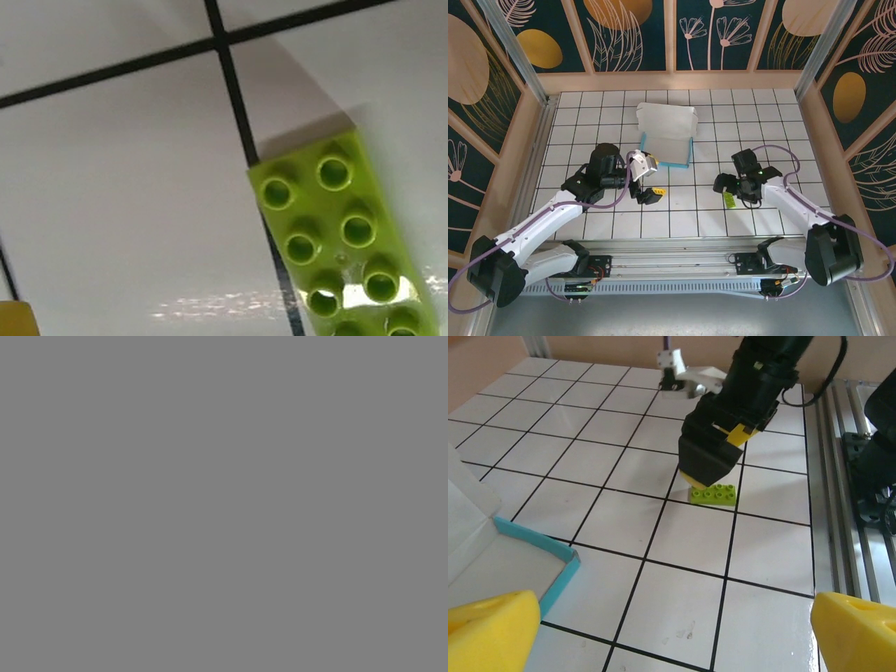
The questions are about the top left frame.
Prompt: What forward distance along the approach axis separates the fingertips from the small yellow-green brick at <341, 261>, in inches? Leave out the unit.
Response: 1.6

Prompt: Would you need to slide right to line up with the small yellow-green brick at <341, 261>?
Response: Yes.

